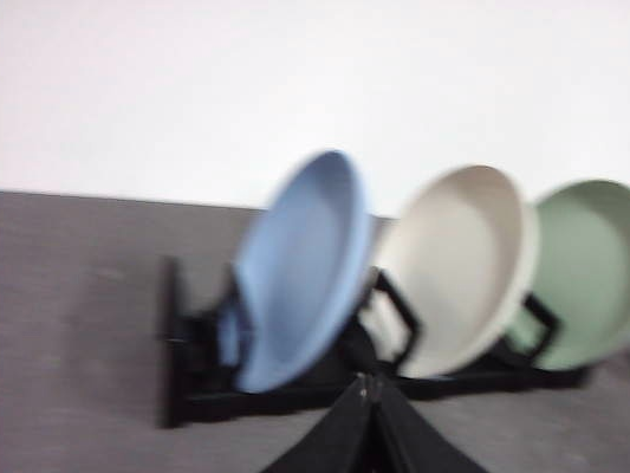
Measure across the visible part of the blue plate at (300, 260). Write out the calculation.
Actual size ≈ 18.1 cm
Opposite edges: (237, 388), (354, 172)
Size in pixels = √((354 - 237)² + (388 - 172)²) = 246 px
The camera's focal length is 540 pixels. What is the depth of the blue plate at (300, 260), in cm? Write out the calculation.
Depth = focal length × actual size / size in pixels = 540 × 18.1 / 246 = 39.7 cm
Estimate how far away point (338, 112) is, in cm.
71.0
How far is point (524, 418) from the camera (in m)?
0.481
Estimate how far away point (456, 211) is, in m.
0.511
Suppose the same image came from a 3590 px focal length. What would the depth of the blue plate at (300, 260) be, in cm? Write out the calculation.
Depth = focal length × actual size / size in pixels = 3590 × 18.1 / 246 = 264.1 cm
